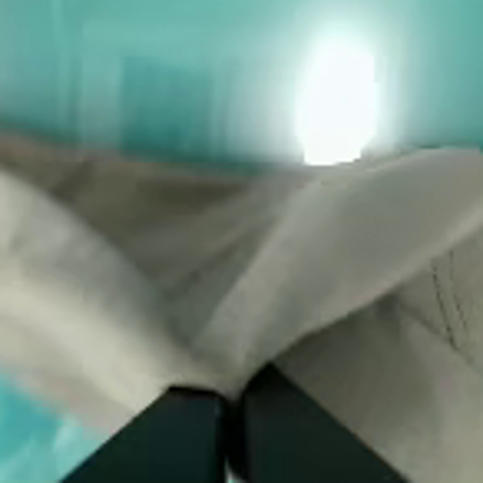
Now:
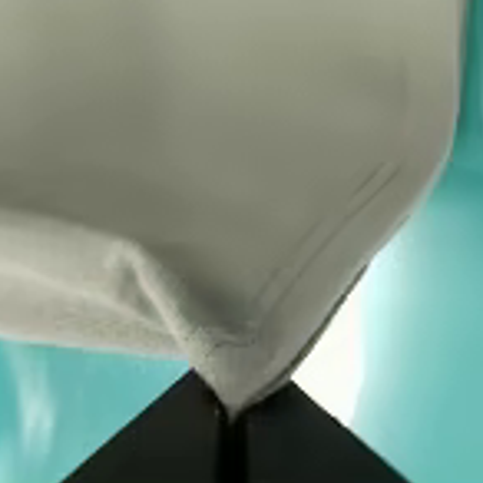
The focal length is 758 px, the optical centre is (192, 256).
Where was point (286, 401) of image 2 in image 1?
on the gripper
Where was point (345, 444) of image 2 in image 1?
on the gripper
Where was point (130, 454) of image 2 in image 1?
on the gripper
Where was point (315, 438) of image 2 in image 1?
on the gripper
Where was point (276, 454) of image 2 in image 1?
on the gripper
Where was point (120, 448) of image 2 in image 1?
on the gripper
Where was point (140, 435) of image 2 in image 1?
on the gripper
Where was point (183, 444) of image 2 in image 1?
on the gripper
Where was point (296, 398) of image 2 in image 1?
on the gripper
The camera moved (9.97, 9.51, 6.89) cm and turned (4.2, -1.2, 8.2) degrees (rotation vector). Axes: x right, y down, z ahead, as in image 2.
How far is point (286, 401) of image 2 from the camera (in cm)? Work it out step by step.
Same point in image 1: it moves with the camera, so can't triangulate
Depth ≈ 13.3 cm
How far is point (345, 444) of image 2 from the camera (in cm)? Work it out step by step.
Same point in image 1: it moves with the camera, so can't triangulate
Depth ≈ 11.8 cm
